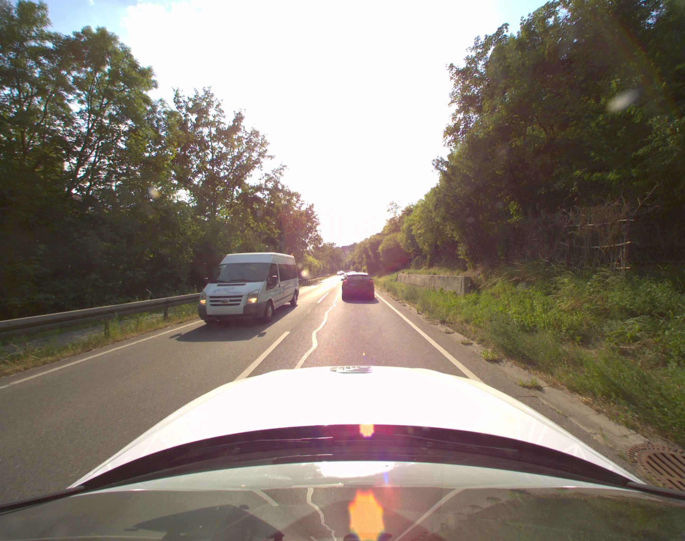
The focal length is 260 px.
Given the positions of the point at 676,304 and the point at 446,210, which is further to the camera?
the point at 446,210

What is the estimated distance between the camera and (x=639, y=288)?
14.8 ft

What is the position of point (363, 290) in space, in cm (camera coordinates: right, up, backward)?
(84, -111, -1319)

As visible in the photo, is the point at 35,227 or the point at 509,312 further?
the point at 35,227

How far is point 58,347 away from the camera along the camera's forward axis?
5.20 meters

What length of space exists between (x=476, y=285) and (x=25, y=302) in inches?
597

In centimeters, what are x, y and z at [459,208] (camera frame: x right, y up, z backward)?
(530, 281, -1208)

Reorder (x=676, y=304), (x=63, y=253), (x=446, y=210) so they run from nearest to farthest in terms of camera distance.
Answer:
(x=676, y=304) → (x=63, y=253) → (x=446, y=210)

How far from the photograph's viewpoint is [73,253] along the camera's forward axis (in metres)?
9.34

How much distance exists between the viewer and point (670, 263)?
6.26 meters

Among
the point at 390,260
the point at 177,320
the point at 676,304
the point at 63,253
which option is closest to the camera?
the point at 676,304

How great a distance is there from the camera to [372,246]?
159 feet

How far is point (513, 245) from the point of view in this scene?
9.92m

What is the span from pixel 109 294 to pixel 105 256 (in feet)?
4.86

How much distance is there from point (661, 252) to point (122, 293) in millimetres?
18959

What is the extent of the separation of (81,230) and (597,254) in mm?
16009

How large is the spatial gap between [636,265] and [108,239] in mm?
17737

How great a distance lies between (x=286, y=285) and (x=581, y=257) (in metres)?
8.94

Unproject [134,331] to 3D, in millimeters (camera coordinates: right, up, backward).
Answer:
(-5522, -1596, -6665)

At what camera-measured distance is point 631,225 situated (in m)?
6.58

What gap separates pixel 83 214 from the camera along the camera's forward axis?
11610 millimetres

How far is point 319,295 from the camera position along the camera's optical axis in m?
16.7
